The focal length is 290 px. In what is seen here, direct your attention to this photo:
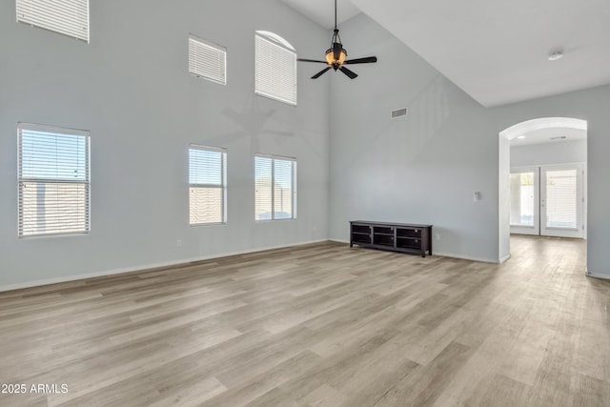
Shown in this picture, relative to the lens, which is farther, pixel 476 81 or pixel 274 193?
pixel 274 193

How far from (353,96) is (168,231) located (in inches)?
230

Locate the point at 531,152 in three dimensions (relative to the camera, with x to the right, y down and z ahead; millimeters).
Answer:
(7802, -1741, 10094)

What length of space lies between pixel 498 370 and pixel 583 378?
0.54 meters

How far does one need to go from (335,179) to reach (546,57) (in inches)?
215

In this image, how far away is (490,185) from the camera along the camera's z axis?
19.0 ft

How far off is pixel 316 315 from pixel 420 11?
325cm

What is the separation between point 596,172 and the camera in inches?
183

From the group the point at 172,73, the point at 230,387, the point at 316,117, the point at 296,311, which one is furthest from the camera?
the point at 316,117

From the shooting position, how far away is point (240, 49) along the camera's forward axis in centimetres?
654

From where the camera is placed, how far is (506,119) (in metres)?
5.58

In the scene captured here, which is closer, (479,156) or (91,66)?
(91,66)

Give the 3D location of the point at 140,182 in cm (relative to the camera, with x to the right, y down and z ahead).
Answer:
(-288, -37, 512)

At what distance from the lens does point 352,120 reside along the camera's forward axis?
8.16 meters

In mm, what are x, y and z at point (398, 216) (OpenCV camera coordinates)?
(2314, 329, 7219)

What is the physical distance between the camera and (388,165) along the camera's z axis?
7418 mm

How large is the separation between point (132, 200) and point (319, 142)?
5.11 meters

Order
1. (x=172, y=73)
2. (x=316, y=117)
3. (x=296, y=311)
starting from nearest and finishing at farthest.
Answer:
(x=296, y=311), (x=172, y=73), (x=316, y=117)

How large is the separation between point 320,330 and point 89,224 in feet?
13.5

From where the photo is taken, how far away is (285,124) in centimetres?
750

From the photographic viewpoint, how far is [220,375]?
209 centimetres

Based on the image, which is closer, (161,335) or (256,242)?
(161,335)

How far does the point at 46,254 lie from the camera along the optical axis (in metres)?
4.27
